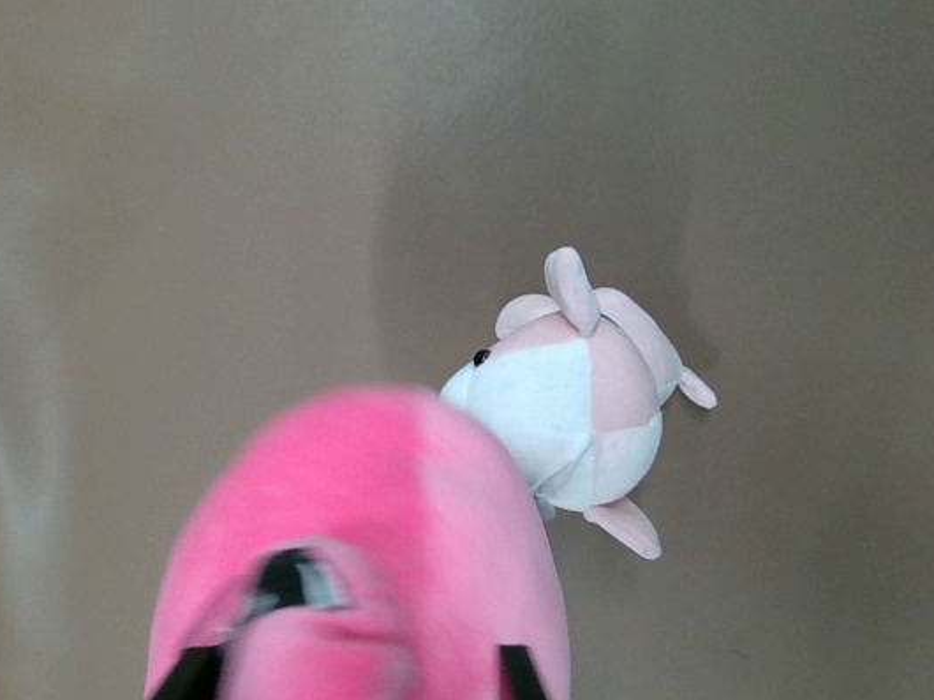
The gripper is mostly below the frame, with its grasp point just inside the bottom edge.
gripper advance needed to reach the pale pink-and-white puppy plush @ (575, 395) ... 0.17 m
Tool tip up/down in camera frame to the pale pink-and-white puppy plush @ (575, 395) ... Up
finger alignment to the toy @ (434, 510) ... Right 0.02 m, then up 0.03 m
left or right from the jaws to the pale pink-and-white puppy plush @ (575, 395) ... Right
gripper advance needed to reach the toy @ (434, 510) ... 0.03 m
